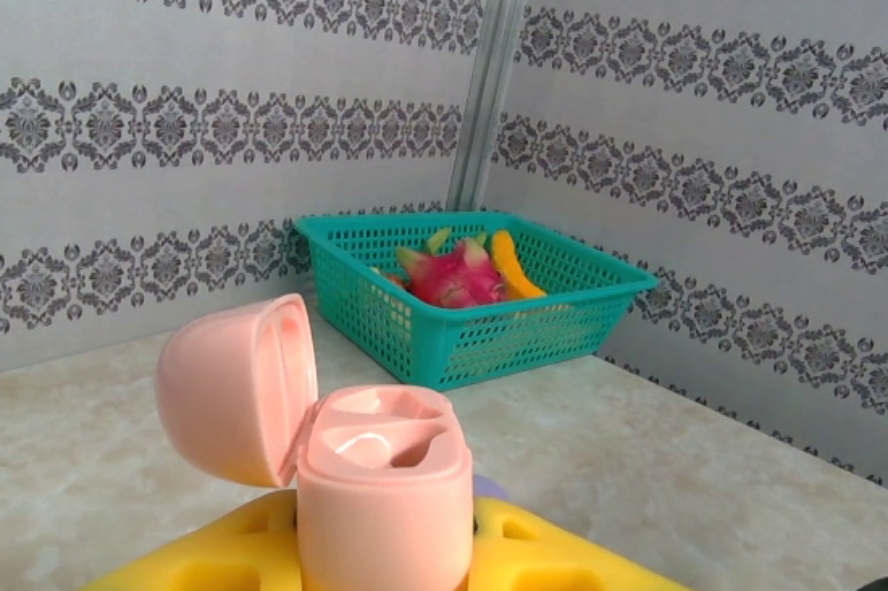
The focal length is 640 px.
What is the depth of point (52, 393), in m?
0.511
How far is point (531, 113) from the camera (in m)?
0.839
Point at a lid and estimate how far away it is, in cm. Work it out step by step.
Location: (236, 375)
Endpoints: (237, 309), (237, 482)
Size in the image = 482 - 309 = 173 px
Real size ~ 2.3 cm
Depth = focal length * real size / size in the image = 640 * 2.3 / 173 = 8.5 cm
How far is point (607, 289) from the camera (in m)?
0.655
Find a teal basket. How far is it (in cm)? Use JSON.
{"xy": [436, 347], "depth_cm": 55.9}
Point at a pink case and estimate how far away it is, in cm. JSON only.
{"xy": [380, 456], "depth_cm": 7.9}
